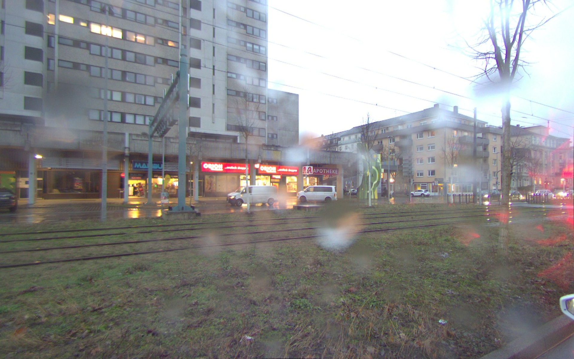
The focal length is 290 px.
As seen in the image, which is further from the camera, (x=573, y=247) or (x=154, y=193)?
(x=154, y=193)

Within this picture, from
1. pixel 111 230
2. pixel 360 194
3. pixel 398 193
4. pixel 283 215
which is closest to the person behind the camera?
pixel 111 230

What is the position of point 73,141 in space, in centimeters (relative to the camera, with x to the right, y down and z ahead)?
(-1976, -356, 2693)

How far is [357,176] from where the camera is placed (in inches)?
1781

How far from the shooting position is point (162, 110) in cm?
1782

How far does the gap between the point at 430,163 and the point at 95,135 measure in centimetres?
6134

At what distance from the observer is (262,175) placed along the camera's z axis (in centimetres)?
5202

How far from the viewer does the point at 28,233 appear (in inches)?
322

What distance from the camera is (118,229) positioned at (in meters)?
8.93

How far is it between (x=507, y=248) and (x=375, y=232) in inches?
127

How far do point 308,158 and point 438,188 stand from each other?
3905 centimetres

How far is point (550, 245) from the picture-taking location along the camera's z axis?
674 cm

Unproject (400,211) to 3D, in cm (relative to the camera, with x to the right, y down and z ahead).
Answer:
(607, 158, 1608)

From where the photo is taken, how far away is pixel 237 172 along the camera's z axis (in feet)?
139

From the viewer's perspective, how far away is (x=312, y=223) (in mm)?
10939

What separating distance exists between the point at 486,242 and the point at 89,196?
3735 cm

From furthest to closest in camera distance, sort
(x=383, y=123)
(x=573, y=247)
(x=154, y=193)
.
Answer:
(x=383, y=123) → (x=154, y=193) → (x=573, y=247)

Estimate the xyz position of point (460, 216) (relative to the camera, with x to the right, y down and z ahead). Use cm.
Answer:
(785, 153, 1352)

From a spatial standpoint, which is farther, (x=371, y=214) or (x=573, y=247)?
(x=371, y=214)

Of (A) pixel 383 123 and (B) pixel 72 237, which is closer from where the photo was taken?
(B) pixel 72 237

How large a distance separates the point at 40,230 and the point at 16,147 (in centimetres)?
3020

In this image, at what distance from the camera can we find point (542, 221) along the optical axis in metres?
11.2

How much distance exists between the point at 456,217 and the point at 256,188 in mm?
19637
